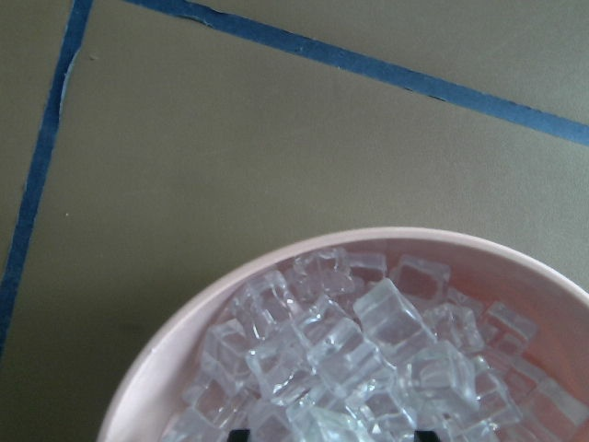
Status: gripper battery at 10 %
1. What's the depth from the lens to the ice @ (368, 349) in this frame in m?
0.166 metres
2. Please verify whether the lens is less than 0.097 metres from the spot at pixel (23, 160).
nope
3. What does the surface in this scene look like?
It is a plain brownish-grey surface marked with strips of blue tape.
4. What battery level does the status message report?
10 %
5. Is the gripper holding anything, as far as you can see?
Nothing clearly visible in its grip
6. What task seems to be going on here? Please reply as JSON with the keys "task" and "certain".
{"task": "possibly scooping or picking up clear cubes from a pink container", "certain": false}
